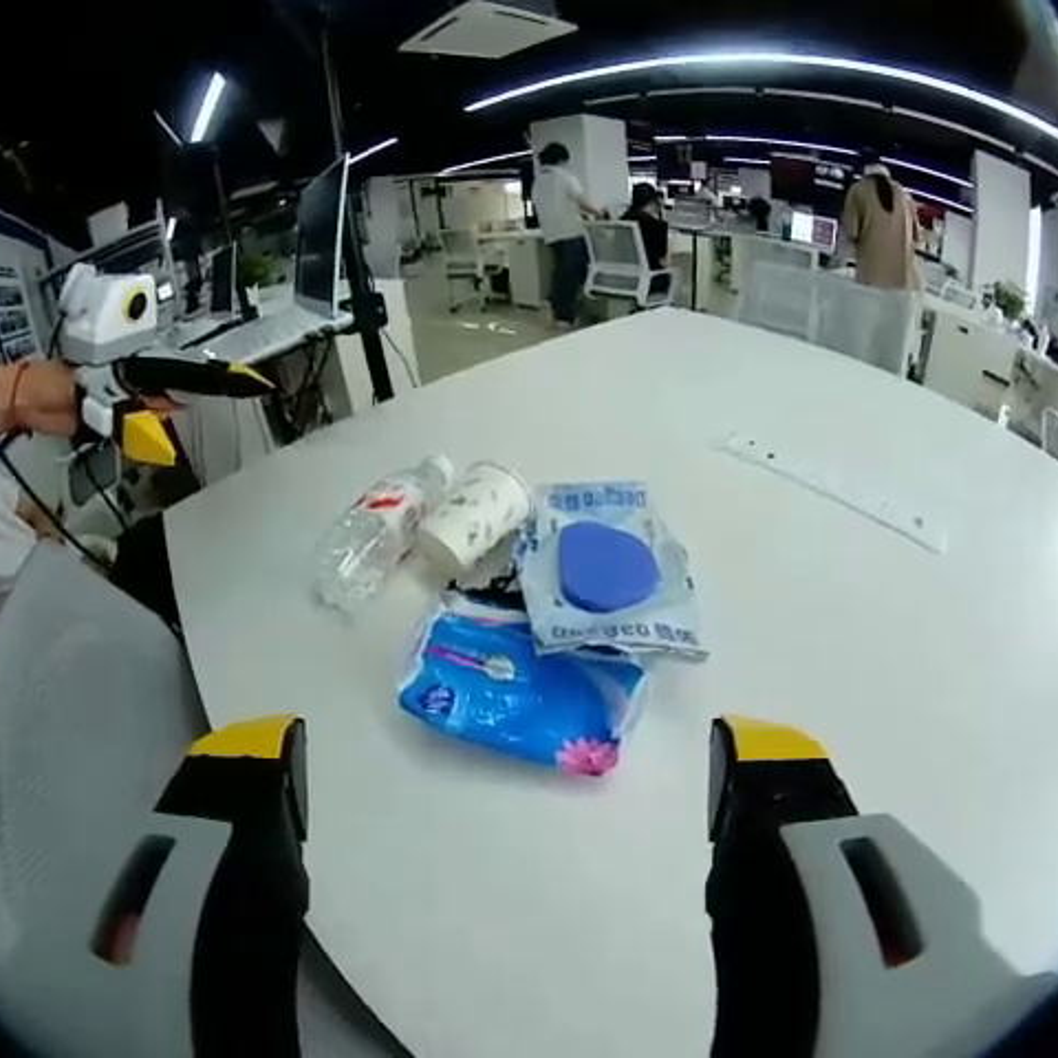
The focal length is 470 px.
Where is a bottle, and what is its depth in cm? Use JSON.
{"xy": [358, 552], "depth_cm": 35.2}
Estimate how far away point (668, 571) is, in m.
0.325
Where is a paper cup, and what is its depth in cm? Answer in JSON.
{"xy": [490, 501], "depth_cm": 35.7}
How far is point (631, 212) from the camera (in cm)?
246.2
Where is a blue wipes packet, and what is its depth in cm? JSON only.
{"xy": [558, 710], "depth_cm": 24.5}
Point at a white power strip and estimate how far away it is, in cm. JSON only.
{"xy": [887, 512], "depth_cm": 37.0}
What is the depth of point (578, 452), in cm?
51.3
